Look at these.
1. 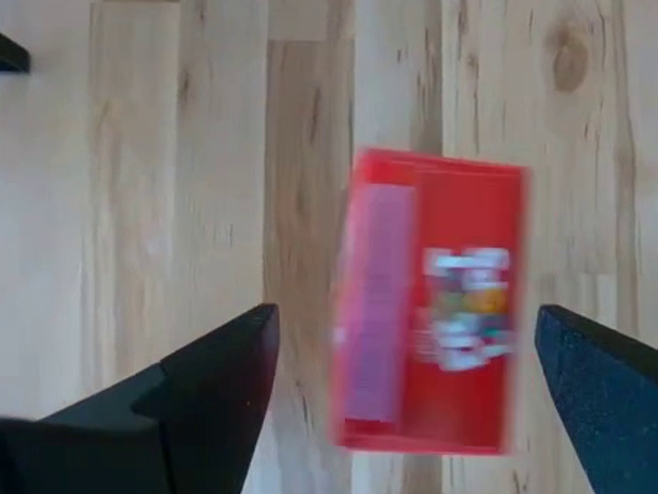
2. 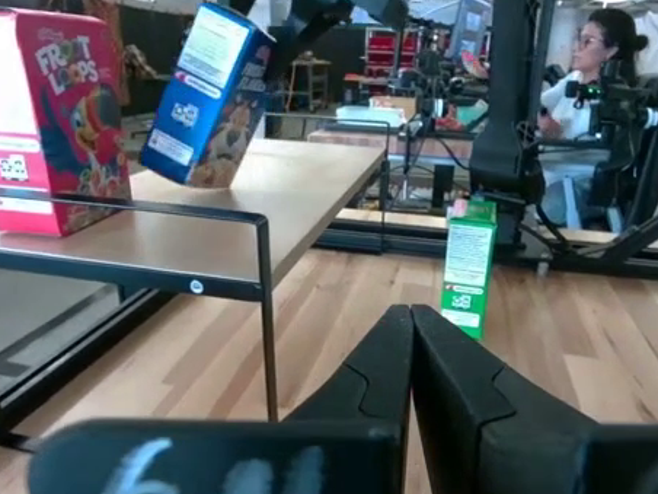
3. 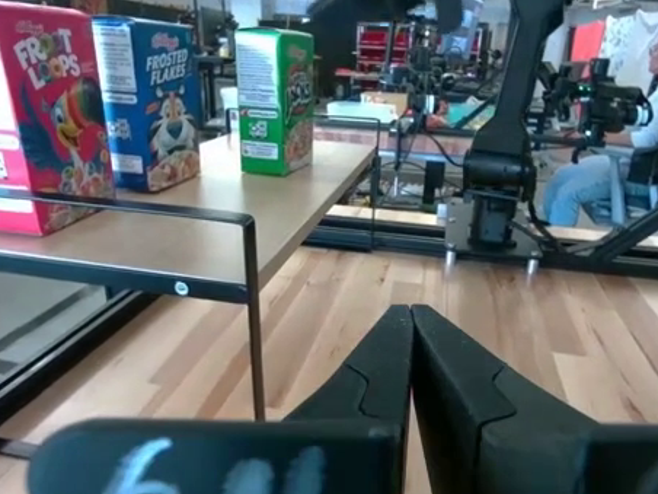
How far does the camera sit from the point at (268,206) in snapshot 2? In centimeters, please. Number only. 36.1
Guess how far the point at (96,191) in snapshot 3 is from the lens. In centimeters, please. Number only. 32.3
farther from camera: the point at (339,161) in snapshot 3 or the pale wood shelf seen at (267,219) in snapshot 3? point at (339,161) in snapshot 3
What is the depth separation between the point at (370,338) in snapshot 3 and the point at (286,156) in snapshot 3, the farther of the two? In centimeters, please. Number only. 35.1
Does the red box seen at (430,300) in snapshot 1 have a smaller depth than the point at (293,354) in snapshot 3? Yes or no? yes
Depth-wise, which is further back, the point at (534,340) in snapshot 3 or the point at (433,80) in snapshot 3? point at (433,80) in snapshot 3
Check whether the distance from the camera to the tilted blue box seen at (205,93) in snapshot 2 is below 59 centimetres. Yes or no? yes
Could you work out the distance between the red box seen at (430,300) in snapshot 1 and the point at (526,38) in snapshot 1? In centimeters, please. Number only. 19.0
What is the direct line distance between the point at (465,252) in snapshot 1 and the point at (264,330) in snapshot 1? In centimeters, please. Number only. 4.9
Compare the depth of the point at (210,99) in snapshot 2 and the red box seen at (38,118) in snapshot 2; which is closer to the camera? red box seen at (38,118) in snapshot 2
